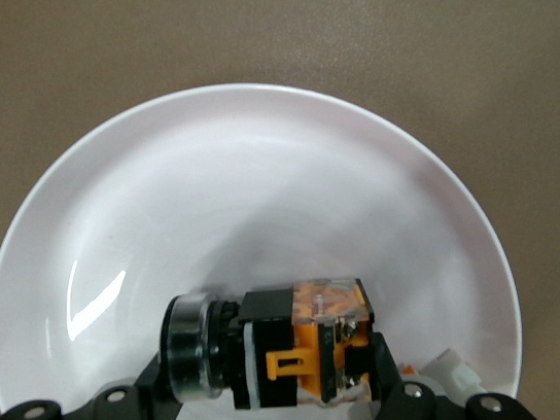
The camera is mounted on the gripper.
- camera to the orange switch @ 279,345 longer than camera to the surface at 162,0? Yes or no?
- no
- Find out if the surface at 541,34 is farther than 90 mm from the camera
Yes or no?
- yes
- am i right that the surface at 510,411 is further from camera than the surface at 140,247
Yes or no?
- no
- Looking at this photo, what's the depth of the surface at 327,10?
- 139 mm or so.
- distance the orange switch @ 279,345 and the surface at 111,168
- About 84 mm.
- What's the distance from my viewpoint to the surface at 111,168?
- Approximately 143 mm.
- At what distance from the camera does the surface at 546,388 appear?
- Its depth is about 154 mm.
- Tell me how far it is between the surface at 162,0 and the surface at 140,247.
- Just about 91 mm.
